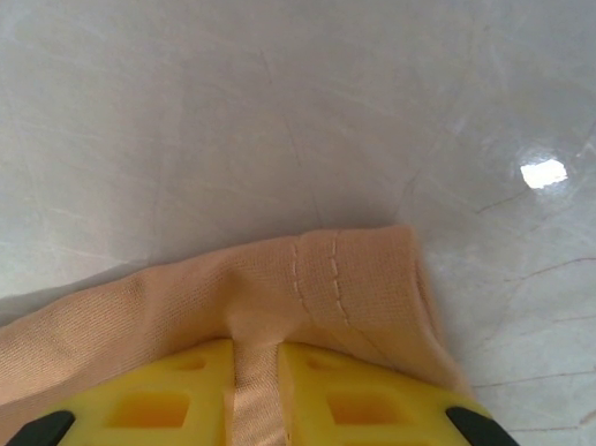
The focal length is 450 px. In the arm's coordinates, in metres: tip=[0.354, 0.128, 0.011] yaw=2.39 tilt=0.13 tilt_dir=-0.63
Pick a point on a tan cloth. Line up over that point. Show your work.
Tan cloth: pixel (342, 290)
Spot straight below the gripper: (256, 362)
Gap right in the image ≈ 0.015 m
Gap up in the image ≈ 0.025 m
Image right, in the arm's axes = (cos(yaw), sin(yaw)) = (cos(2.39), sin(2.39)) = (-0.731, 0.683)
Image up, in the arm's axes = (-sin(yaw), cos(yaw)) = (-0.683, -0.731)
Move = gap right × image right + gap up × image up = 0.015 × (-0.731, 0.683) + 0.025 × (-0.683, -0.731) = (-0.028, -0.008) m
Target = tip + move = (0.354, 0.128) + (-0.028, -0.008) = (0.326, 0.120) m
Distance to move = √((-0.028)² + (-0.008)²) = 0.029 m
Lined up already (within 0.02 m)? 0.029 ≥ 0.02, so no
